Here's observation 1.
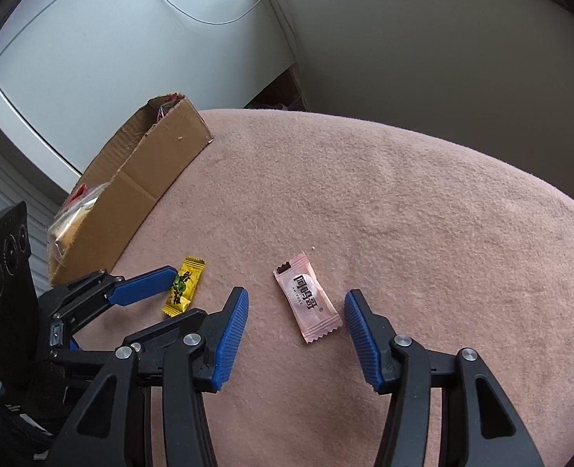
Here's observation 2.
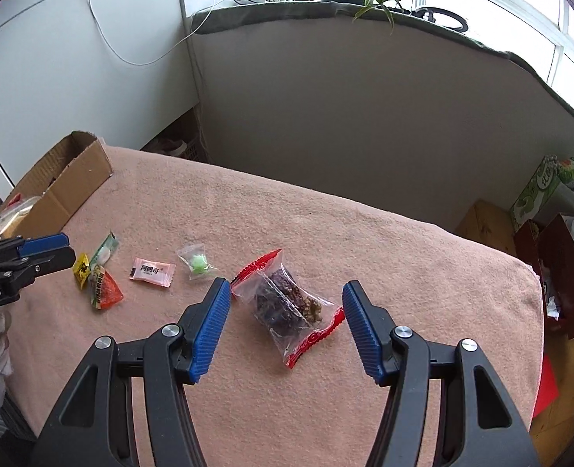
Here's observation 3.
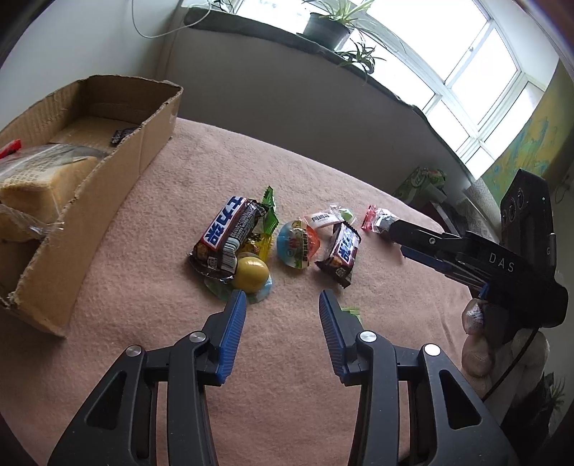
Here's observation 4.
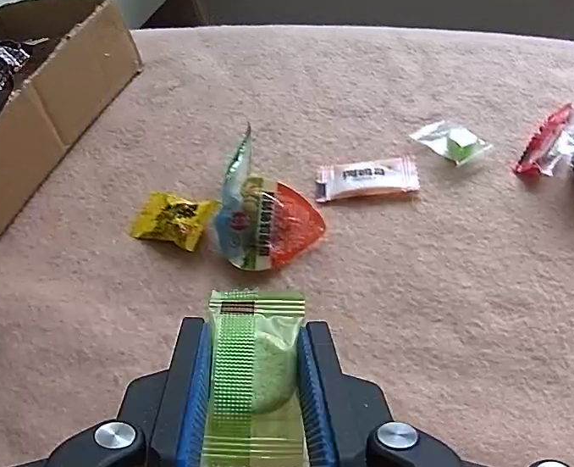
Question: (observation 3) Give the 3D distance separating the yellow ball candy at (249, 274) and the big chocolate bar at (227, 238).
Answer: Straight line: 29 mm.

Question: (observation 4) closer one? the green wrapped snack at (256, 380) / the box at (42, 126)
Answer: The green wrapped snack is closer.

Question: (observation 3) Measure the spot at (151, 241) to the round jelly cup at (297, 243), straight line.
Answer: Best guess: 119 mm.

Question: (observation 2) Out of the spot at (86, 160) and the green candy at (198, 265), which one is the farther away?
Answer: The spot at (86, 160) is further.

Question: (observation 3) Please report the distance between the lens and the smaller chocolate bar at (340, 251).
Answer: About 202 mm.

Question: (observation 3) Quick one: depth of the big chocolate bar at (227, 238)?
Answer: 151 mm.

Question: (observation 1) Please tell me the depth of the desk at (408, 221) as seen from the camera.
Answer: Its depth is about 129 mm.

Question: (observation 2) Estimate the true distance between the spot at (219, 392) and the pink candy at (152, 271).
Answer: approx 118 mm

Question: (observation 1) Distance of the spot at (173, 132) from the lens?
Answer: 208 mm from the camera.

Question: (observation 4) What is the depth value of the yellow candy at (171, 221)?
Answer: The depth is 247 mm.

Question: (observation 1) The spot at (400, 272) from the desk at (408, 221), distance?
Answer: Best guess: 32 mm.

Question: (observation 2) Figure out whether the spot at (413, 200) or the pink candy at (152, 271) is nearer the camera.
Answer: The pink candy at (152, 271) is closest.

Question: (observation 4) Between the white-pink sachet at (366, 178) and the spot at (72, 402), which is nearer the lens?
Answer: Closer: the spot at (72, 402)

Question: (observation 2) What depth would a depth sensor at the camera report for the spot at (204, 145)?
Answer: Estimated at 841 mm.

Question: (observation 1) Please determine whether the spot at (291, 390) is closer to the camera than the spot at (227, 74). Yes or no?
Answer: Yes

